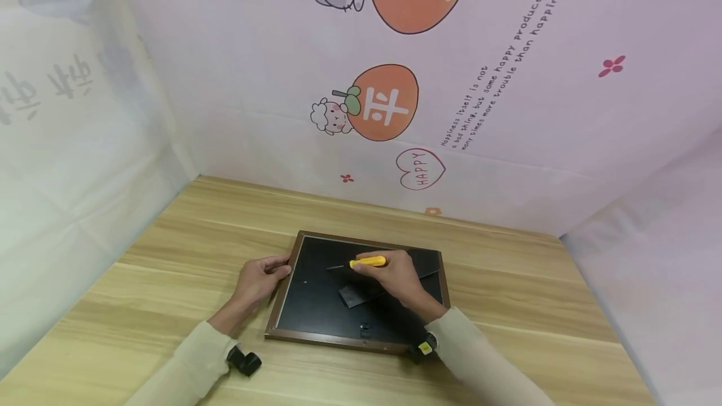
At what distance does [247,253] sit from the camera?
0.572 m

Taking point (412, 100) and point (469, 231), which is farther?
point (469, 231)

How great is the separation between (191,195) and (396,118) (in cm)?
52.6

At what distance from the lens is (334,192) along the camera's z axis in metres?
0.710

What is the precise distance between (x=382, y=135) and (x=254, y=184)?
37.8cm

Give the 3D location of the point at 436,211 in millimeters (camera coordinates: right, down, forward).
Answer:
(223, 26, 725)

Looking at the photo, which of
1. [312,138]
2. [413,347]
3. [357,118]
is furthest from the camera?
[312,138]

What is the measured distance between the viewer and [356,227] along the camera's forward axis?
2.064 ft

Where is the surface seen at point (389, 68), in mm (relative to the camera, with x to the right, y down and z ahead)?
(58, -241, 435)

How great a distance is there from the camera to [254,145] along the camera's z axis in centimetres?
60.7

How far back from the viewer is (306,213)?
653 millimetres

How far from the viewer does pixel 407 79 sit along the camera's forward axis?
17.50 inches

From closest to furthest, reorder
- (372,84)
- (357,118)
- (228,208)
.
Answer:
(372,84) → (357,118) → (228,208)

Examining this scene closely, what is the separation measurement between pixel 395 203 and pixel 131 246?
59.7cm

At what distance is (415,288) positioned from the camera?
1.375 feet

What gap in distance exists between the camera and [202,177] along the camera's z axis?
0.703m

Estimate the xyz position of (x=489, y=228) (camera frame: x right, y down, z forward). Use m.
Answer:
(0.363, 0.079, 0.719)

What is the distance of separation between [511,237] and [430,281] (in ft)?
0.995

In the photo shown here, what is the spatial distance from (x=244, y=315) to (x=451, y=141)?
501 mm

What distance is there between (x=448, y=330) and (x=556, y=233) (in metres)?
0.579

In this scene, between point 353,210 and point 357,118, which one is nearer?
point 357,118

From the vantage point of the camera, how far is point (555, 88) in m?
0.427

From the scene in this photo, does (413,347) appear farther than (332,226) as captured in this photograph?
No
